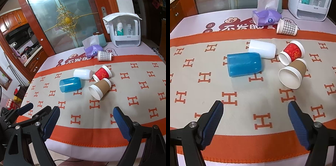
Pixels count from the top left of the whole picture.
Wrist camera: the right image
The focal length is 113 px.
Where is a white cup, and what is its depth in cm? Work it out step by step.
Location: (263, 49)
Opposite edges: (248, 46), (276, 52)
Size in the image = √((276 - 248)² + (52 - 46)²) = 29 px
Real size ≈ 9.6 cm
Depth = focal length × real size / size in the image = 113 × 9.6 / 29 = 37.4 cm
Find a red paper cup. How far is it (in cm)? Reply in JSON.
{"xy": [292, 53], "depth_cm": 37.1}
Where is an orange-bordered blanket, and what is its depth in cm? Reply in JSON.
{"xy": [186, 84], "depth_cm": 35.1}
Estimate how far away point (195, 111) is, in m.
0.299
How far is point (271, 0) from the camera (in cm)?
49.6
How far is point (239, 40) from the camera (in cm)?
49.1
